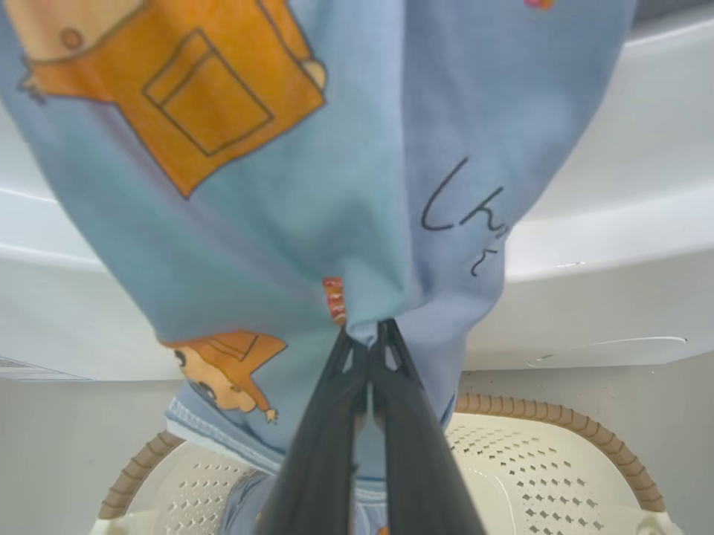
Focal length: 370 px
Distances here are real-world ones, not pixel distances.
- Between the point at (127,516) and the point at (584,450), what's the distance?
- 24.0 cm
